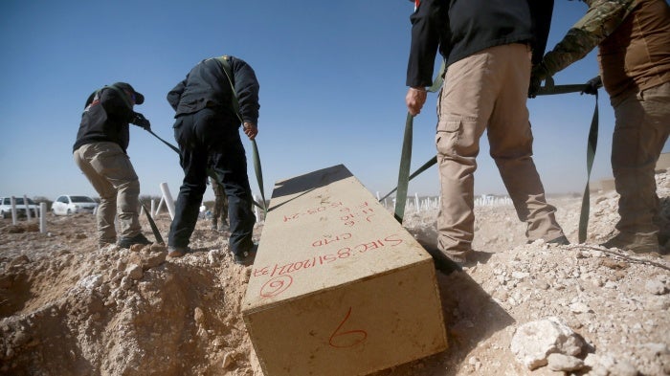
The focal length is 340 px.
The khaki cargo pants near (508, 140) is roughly 0.45 m across.
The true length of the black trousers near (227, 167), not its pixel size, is 0.99 m.
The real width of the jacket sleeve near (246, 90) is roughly 0.16 m.
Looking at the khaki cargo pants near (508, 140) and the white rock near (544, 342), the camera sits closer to the white rock.
